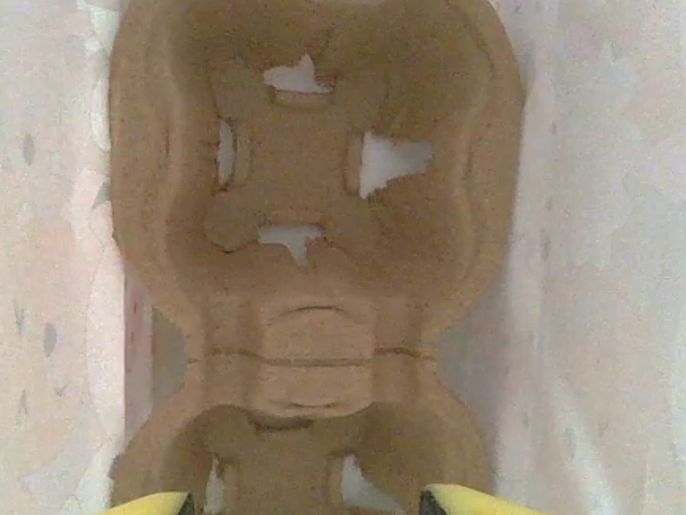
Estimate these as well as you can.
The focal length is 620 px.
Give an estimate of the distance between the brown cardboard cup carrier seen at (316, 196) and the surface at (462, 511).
The straight-line distance between the brown cardboard cup carrier seen at (316, 196) and the surface at (462, 511) is 14.1 centimetres.
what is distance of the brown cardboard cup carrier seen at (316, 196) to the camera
The brown cardboard cup carrier seen at (316, 196) appears at a camera distance of 20.8 centimetres.
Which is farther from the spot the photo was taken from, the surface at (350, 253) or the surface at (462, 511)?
Of the surface at (350, 253) and the surface at (462, 511), the more distant from the viewpoint is the surface at (350, 253).
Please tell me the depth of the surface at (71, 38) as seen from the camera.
The depth of the surface at (71, 38) is 13.3 centimetres.
